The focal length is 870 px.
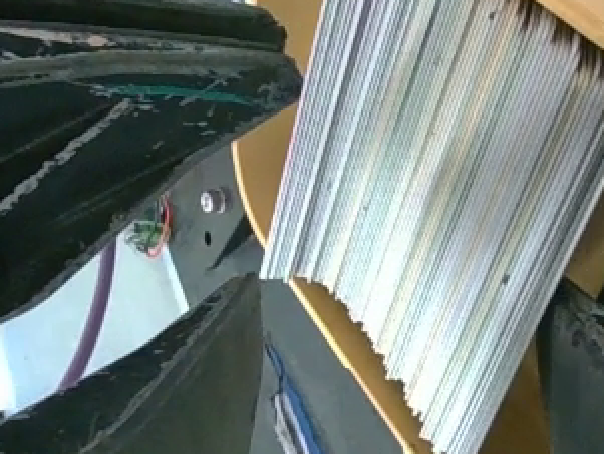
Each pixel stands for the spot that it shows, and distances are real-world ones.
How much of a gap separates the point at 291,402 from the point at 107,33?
181 millimetres

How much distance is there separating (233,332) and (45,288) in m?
0.08

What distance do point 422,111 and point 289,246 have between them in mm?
43

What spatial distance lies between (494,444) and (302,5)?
0.12 metres

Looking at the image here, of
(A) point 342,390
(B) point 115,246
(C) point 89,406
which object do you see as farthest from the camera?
(B) point 115,246

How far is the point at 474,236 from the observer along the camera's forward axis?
155mm

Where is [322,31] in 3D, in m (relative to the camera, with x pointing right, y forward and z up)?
(0.004, 0.171, 0.039)

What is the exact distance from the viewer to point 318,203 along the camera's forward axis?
18.1 cm

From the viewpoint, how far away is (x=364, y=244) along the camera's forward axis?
177 mm

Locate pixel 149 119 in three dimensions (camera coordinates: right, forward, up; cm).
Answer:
(-2.9, 17.0, 2.1)

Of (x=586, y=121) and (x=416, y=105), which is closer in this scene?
(x=586, y=121)

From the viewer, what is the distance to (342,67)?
17.1cm

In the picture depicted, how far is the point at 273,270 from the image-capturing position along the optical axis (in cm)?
19.3

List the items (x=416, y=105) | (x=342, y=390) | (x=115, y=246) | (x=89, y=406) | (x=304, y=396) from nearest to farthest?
(x=89, y=406) → (x=416, y=105) → (x=342, y=390) → (x=304, y=396) → (x=115, y=246)

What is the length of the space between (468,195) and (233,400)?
0.06 meters

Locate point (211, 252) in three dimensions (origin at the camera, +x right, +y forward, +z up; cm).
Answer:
(-3.5, 35.3, -1.0)

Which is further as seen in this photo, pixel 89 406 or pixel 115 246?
pixel 115 246

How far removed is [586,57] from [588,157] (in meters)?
0.02

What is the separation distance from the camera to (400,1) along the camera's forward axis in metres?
0.16

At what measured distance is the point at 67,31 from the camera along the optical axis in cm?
15.9

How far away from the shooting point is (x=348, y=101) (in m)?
0.17

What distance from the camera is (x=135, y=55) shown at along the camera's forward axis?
160 millimetres

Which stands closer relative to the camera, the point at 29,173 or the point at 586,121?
the point at 586,121
